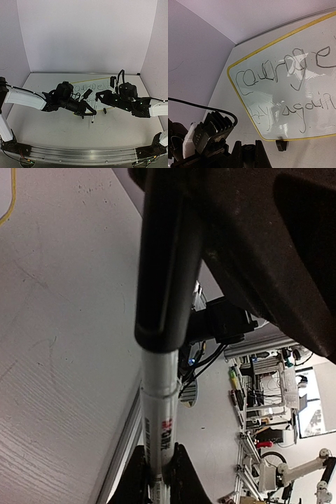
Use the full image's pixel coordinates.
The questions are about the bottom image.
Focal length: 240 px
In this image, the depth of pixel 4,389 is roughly 17.8 cm.
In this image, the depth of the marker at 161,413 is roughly 6.1 cm.
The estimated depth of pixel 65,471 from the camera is 20.8 cm.
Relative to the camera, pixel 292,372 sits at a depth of 164.9 cm.
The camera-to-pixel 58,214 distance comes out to 27.7 cm.
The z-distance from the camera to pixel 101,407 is 27.9 cm.
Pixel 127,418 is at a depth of 31.4 cm.
